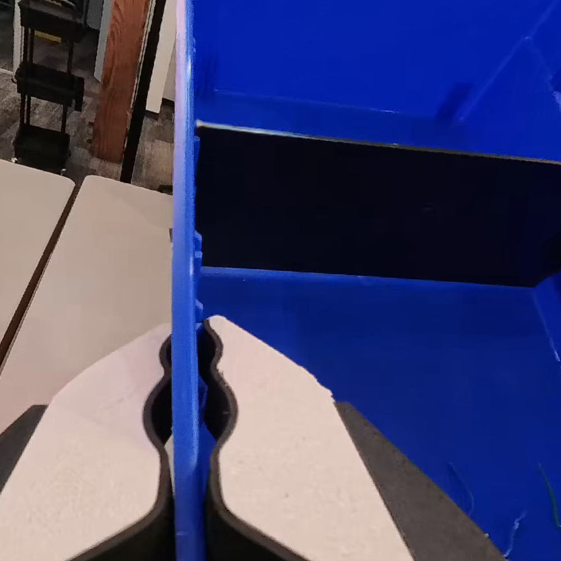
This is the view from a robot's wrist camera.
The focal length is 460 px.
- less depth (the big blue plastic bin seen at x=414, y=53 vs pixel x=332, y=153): pixel x=332, y=153
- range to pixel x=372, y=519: 0.07 meters
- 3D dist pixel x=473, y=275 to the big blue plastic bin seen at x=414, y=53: 0.14 meters
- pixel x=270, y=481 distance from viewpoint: 0.07 meters
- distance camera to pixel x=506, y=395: 0.22 meters
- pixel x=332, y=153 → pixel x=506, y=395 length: 0.14 meters
